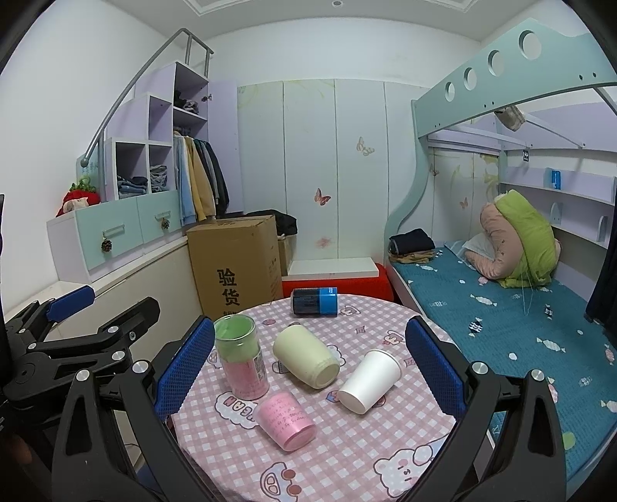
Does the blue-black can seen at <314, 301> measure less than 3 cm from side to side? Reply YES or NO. NO
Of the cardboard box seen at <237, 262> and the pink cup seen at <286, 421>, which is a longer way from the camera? The cardboard box
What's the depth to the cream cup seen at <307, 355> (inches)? 13.9 in
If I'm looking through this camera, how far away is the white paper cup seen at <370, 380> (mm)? 296 mm
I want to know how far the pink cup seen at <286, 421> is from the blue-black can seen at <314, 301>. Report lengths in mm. 334 mm
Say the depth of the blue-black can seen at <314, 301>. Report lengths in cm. 55.7 cm
